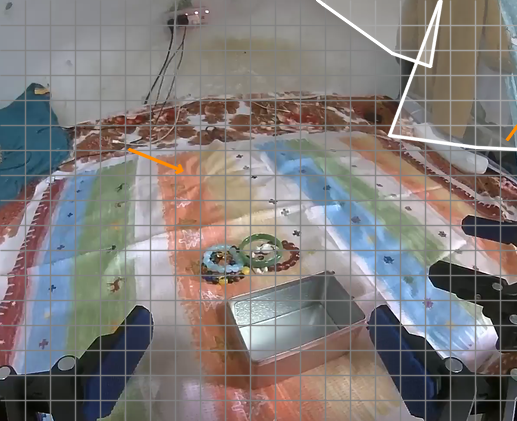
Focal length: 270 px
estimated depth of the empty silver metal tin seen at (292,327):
32.6 centimetres
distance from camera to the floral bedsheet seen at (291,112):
106.3 centimetres
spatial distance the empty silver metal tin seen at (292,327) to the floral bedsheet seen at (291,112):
93.3 centimetres
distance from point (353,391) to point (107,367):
28.4 centimetres
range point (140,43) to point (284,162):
78.1 centimetres
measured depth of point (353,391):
24.2 centimetres
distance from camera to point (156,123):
93.7 centimetres
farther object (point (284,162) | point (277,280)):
point (284,162)
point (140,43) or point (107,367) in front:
point (107,367)
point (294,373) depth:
26.5 centimetres
